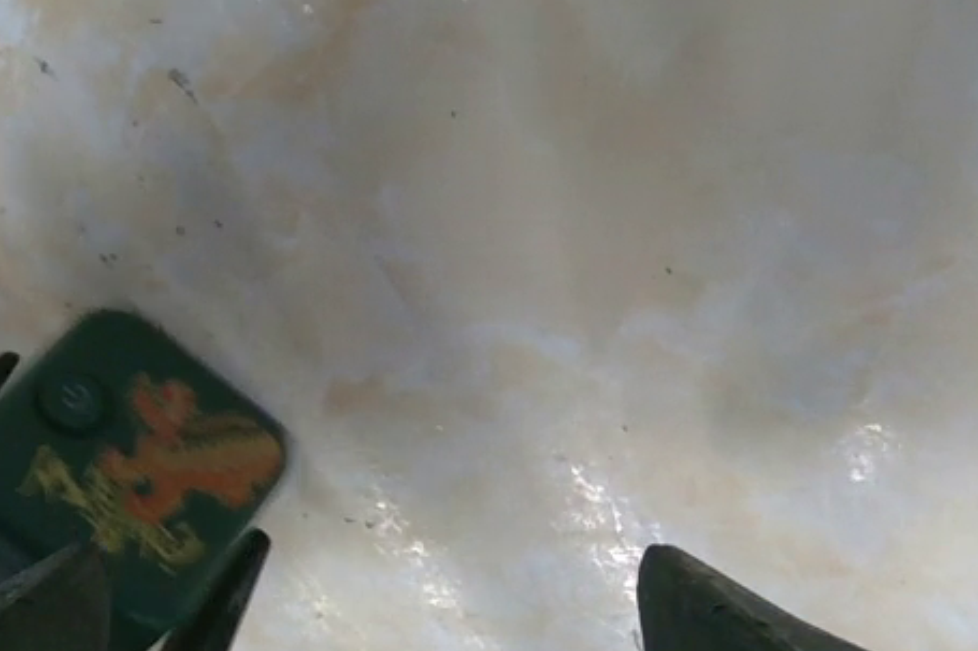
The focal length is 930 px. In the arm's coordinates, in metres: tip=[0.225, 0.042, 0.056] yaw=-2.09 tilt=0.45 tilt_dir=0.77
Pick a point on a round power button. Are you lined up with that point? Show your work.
Round power button: at (74, 402)
Spot straight below the gripper: (479, 391)
Offset right in the image ~ -0.074 m
Offset up in the image ~ -0.007 m
Image right, in the arm's axes = (cos(yaw), sin(yaw)) = (cos(-2.09), sin(-2.09)) = (-0.496, -0.868)
Image up, in the arm's axes = (-sin(yaw), cos(yaw)) = (0.868, -0.496)
Move = offset right * image right + offset up * image up = -0.074 * (-0.496, -0.868) + (-0.007) * (0.868, -0.496) = (0.031, 0.068) m
New position = tip + move = (0.225, 0.042) + (0.031, 0.068) = (0.256, 0.110) m
Distance to move = sqrt(0.031**2 + 0.068**2) = 0.075 m
Lined up (within 0.02 m)? 0.075 >= 0.02, so no
